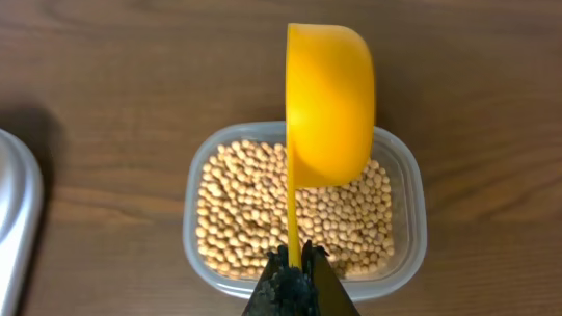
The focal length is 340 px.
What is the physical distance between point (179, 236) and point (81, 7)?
289mm

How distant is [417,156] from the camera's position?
0.308m

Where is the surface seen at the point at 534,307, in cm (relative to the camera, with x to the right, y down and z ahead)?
(20.2, 11.9, 26.1)

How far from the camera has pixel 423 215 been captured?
8.64 inches

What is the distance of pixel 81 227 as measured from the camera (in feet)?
0.984

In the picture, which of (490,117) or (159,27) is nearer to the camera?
(490,117)

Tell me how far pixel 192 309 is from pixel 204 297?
0.040 ft

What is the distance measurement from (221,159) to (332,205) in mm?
89

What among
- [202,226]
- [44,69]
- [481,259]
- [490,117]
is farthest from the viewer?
[44,69]

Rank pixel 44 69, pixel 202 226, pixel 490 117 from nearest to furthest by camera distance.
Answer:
pixel 202 226 < pixel 490 117 < pixel 44 69

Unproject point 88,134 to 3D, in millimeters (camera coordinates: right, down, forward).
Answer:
(-187, -23, 330)

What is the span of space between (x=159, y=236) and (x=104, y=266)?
0.169 feet

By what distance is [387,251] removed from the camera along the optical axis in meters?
0.238

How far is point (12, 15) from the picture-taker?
1.260ft

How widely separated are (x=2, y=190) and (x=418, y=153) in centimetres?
35.6

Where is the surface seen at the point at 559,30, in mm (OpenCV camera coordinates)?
(296, -135, 350)

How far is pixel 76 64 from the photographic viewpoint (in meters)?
0.357

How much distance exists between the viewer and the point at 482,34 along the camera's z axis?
13.80 inches

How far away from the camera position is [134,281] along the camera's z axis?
283 millimetres

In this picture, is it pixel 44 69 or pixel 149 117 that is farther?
pixel 44 69

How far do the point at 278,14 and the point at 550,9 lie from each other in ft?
0.972

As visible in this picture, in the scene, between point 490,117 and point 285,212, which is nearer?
point 285,212

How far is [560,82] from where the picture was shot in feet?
1.079
